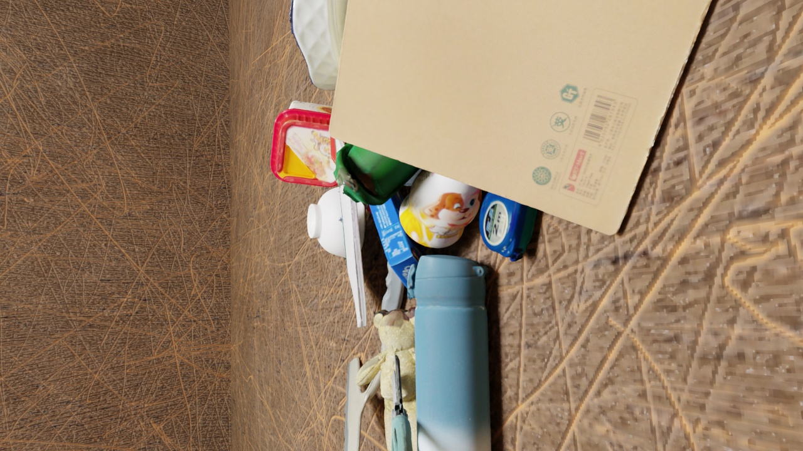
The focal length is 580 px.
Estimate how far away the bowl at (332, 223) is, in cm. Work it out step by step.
Edge pixels: (337, 187), (337, 256)
Actual size: about 10.1 cm
Apparent size = 256 - 187 = 69 px
Distance from the camera = focal length * actual size / apparent size = 580 * 10.1 / 69 = 84.9 cm
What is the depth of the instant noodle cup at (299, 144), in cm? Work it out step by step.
Edge pixels: (303, 102), (303, 184)
Actual size: about 12.7 cm
Apparent size = 184 - 102 = 82 px
Distance from the camera = focal length * actual size / apparent size = 580 * 12.7 / 82 = 89.8 cm
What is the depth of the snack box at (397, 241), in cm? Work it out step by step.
Edge pixels: (370, 205), (406, 287)
Actual size: about 9.1 cm
Apparent size = sqrt((406 - 370)^2 + (287 - 205)^2) = 90 px
Distance from the camera = focal length * actual size / apparent size = 580 * 9.1 / 90 = 58.6 cm
